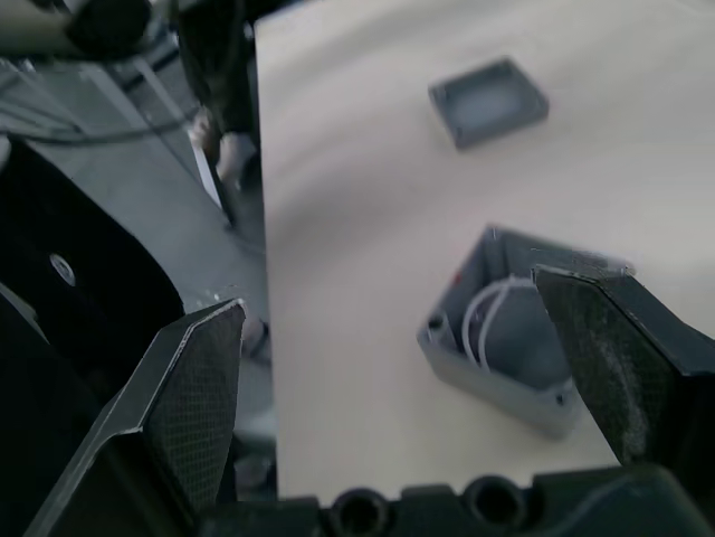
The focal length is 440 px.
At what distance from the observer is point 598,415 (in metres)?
0.080

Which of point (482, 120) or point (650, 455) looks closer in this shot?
point (650, 455)

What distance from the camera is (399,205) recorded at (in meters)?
0.318

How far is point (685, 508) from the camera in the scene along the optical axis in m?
0.045

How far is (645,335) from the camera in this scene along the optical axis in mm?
67

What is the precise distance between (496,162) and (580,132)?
0.209 ft

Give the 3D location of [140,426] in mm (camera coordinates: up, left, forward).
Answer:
(-22, 30, 60)

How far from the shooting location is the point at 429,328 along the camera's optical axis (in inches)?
7.98

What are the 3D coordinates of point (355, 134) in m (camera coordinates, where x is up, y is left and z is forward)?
(0.116, 0.002, 0.384)

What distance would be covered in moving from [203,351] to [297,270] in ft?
0.744

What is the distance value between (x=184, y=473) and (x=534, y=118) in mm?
343

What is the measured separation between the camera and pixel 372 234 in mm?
307

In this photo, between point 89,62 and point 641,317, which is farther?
point 89,62

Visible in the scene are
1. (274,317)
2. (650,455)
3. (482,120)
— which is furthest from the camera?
(482,120)

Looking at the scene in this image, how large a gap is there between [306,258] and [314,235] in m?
0.022

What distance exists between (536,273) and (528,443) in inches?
4.95

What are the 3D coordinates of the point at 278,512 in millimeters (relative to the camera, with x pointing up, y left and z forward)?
(-30, 10, 52)

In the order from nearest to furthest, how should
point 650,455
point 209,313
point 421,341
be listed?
point 650,455, point 209,313, point 421,341

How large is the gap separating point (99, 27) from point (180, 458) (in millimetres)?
330

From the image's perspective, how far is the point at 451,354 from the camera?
190 mm

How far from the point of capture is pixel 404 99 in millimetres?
395

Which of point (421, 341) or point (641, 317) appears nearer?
point (641, 317)

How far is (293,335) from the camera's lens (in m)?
0.273
